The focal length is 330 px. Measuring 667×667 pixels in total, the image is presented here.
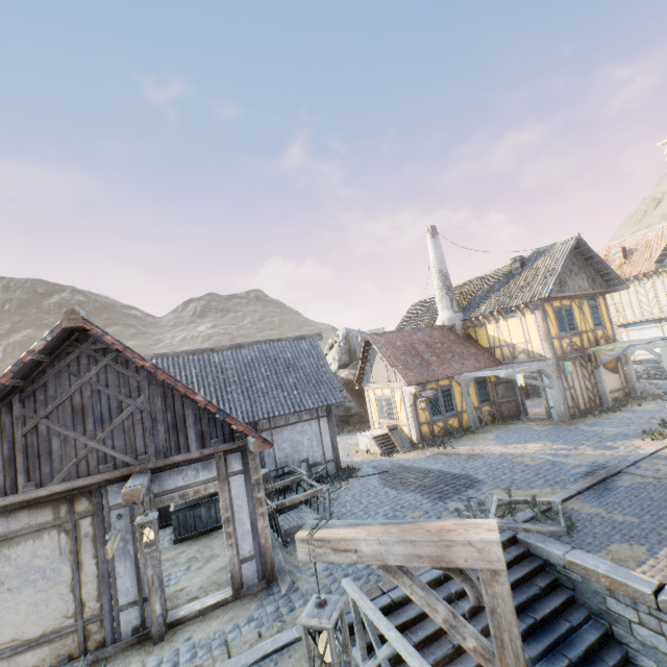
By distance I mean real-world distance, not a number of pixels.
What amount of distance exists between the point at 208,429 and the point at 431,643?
5.48 metres

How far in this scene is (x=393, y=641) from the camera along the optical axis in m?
3.74

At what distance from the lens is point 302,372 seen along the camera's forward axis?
14.0 metres

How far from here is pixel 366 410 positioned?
23.5 m

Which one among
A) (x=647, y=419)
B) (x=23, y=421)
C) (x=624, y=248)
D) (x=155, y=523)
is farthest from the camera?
(x=624, y=248)

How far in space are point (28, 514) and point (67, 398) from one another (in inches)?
79.8

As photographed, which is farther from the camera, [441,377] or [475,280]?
[475,280]

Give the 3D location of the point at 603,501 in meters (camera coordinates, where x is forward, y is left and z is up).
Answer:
(8.14, -6.60, -4.11)

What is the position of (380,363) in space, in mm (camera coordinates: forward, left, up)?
(17797, -2530, -1585)

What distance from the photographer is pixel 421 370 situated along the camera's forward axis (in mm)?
16703

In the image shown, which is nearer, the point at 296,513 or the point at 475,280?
the point at 296,513

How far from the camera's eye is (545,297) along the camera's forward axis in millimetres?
15336

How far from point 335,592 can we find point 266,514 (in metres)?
2.03

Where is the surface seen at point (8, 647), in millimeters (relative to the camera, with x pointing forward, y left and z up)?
(5430, 5285, -5116)

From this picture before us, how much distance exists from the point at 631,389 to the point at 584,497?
13413mm

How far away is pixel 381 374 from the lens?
58.5 feet

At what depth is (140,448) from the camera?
6.38m

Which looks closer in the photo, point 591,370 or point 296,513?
point 296,513

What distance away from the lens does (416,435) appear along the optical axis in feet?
51.4

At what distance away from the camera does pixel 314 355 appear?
1491 cm

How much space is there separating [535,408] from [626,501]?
1286cm

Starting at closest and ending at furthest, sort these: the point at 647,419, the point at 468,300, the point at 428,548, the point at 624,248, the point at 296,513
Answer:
the point at 428,548 < the point at 296,513 < the point at 647,419 < the point at 468,300 < the point at 624,248

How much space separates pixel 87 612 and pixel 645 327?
1221 inches
